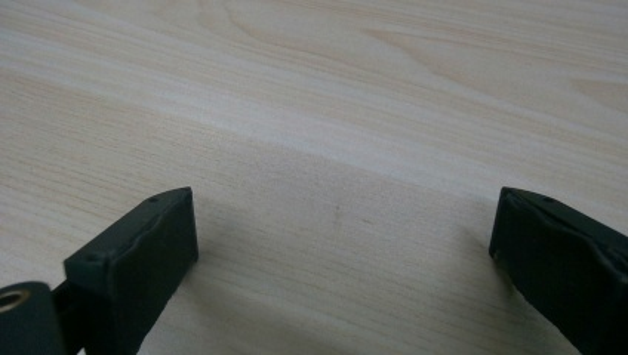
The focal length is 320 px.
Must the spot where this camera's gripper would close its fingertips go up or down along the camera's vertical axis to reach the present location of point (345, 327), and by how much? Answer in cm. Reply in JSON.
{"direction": "down", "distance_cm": 3.7}

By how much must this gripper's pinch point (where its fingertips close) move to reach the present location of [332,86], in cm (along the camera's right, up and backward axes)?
(-0.1, 4.4, -2.0)

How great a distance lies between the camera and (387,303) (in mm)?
95

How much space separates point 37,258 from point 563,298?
144 mm

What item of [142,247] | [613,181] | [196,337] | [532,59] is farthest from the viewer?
[532,59]

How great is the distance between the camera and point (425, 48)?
5.61 inches

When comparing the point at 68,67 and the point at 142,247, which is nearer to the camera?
the point at 142,247

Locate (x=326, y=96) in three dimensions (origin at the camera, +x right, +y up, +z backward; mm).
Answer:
(5, 33, -130)

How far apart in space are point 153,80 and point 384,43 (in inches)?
4.01

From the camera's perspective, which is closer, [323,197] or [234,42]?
[323,197]

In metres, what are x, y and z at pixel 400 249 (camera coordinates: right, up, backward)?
(0.028, -0.023, -0.102)

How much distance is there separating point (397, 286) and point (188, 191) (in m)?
0.066

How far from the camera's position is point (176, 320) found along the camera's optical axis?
0.093m

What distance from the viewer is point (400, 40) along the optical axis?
0.145 metres

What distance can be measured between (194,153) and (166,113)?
24 mm

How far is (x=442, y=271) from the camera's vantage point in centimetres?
9.9

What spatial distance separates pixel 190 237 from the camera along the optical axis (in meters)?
0.082

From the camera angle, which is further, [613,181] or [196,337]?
[613,181]

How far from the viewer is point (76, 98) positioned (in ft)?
0.433

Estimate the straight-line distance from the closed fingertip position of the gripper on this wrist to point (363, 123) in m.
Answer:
0.031

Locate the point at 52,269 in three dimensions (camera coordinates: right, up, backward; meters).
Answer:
(-0.082, -0.029, -0.100)

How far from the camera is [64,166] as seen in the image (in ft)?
0.385

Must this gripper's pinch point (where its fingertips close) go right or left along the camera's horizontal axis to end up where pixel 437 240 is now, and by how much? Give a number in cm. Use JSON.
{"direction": "right", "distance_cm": 3.1}

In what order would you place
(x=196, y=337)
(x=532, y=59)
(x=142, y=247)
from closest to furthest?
(x=142, y=247) → (x=196, y=337) → (x=532, y=59)

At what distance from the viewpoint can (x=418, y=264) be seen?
100 millimetres

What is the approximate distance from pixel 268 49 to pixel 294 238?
87 millimetres

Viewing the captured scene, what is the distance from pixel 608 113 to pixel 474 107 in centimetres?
5.1
